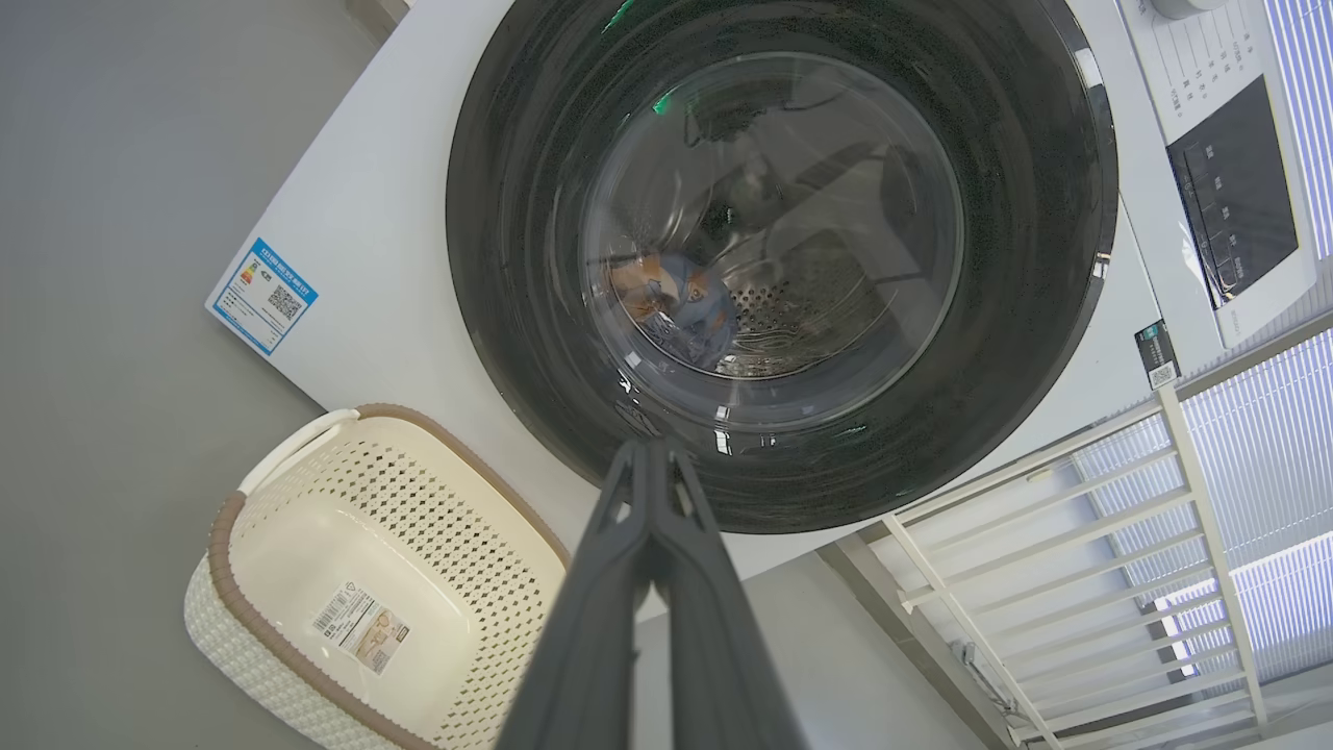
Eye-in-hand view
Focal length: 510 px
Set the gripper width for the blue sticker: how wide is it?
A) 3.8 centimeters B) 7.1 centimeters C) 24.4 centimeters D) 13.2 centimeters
B
